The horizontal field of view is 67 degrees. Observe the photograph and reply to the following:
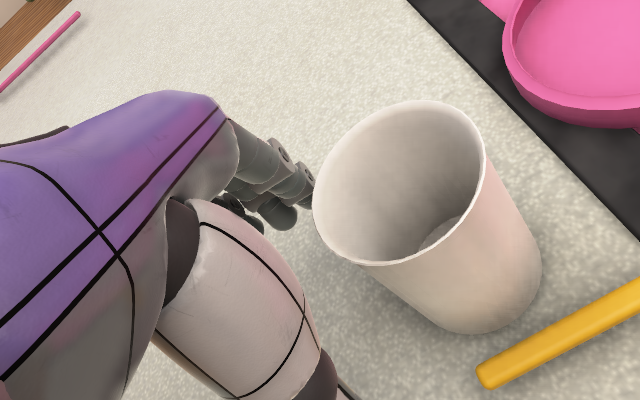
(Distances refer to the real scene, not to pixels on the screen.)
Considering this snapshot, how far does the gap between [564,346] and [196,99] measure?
0.497ft

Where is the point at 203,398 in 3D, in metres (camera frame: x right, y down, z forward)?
(-0.066, 0.113, 0.277)

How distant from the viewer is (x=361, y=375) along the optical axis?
23.1 cm

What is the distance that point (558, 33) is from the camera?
256 millimetres

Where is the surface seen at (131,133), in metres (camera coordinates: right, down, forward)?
(-0.036, -0.013, 0.093)

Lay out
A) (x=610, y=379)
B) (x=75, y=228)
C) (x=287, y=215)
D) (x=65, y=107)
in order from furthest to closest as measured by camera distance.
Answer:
1. (x=65, y=107)
2. (x=287, y=215)
3. (x=610, y=379)
4. (x=75, y=228)

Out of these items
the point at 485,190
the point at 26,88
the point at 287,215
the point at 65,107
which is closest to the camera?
the point at 485,190

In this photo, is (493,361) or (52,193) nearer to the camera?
(52,193)

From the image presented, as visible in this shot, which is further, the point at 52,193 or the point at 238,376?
the point at 238,376

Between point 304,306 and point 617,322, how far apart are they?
0.423 feet

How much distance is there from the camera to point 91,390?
0.064 metres

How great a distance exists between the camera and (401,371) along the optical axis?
22.1 centimetres

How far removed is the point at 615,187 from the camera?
204 mm

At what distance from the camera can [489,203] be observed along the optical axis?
0.152m

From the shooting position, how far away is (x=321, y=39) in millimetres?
382

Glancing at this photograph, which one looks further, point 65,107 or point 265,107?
point 65,107

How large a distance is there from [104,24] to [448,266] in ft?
2.325

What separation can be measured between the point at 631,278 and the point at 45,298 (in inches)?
7.95

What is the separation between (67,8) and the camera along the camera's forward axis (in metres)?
0.866

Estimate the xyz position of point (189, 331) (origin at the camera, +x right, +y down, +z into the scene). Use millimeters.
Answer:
(-24, 24, 88)

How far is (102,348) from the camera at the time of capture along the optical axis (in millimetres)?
65

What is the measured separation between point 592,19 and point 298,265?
0.203 meters

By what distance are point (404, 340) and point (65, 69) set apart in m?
0.678
